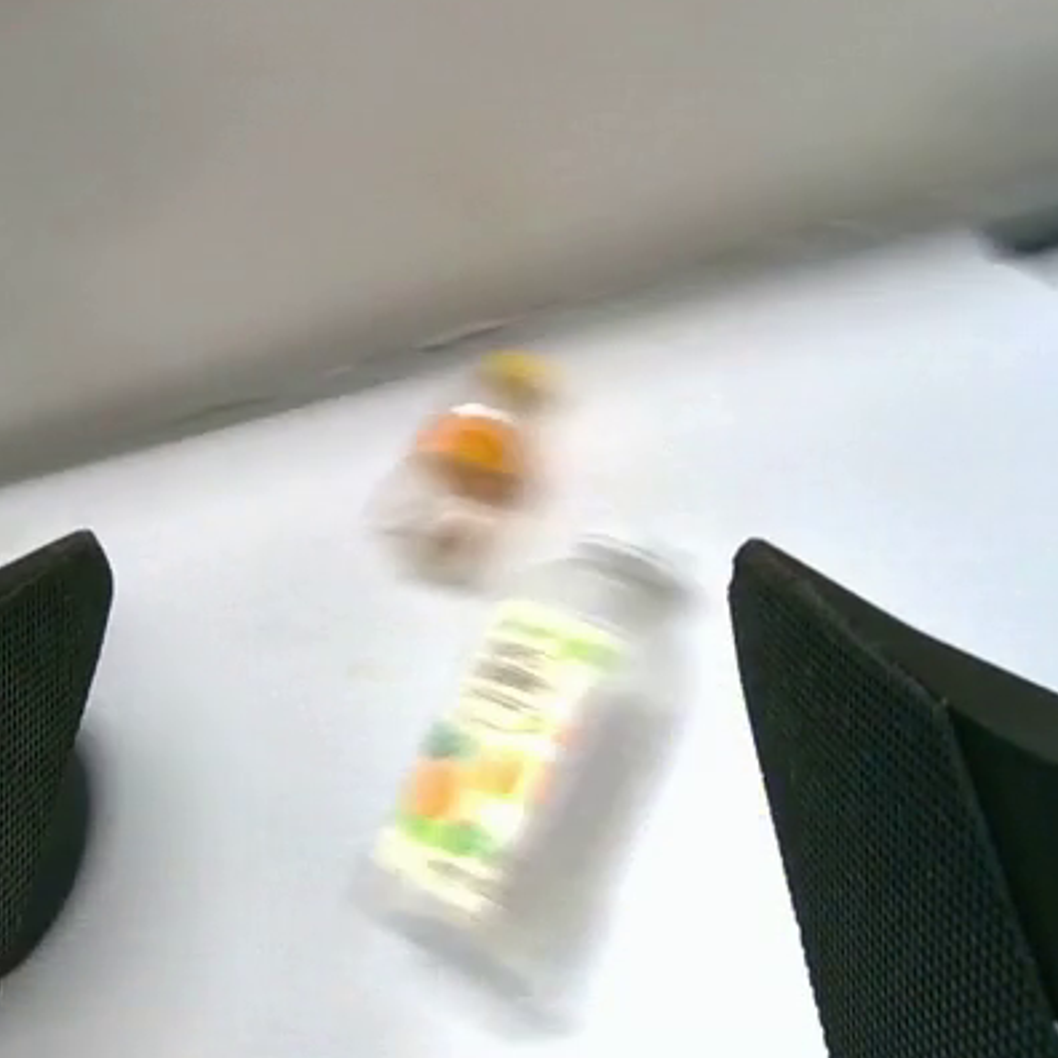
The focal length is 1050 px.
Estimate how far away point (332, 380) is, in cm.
75.9
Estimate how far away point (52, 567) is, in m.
0.133
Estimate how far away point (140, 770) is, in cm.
63.5
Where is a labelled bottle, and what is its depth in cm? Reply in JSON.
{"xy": [498, 850], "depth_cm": 45.7}
